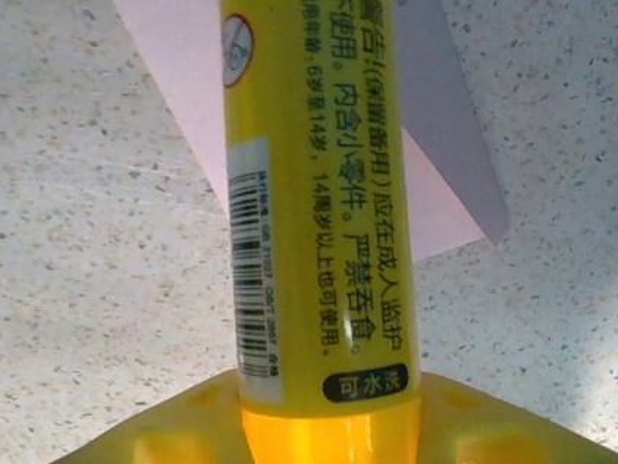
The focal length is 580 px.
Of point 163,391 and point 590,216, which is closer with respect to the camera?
point 590,216

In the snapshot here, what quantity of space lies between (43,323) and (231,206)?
239 millimetres

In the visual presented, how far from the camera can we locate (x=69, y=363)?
294mm

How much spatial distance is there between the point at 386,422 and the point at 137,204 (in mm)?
196

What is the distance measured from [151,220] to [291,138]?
192mm

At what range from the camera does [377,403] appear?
0.074 m

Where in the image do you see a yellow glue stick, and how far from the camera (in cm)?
[314,174], 7.1 cm

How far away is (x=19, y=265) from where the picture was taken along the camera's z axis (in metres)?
0.267

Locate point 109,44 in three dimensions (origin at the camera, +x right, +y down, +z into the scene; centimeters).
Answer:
(-7.6, -7.1, 21.5)

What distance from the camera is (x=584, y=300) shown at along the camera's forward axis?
265mm

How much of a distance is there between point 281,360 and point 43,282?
229 millimetres

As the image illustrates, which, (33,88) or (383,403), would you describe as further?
(33,88)

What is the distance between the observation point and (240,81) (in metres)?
0.075

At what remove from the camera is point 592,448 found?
0.223 feet

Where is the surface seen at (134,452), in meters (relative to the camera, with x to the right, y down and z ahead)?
(-0.022, 0.027, 0.073)

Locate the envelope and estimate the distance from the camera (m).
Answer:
(438, 122), 0.225 m

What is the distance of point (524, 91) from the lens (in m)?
0.218

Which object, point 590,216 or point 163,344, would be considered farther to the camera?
point 163,344

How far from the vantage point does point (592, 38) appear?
0.207m
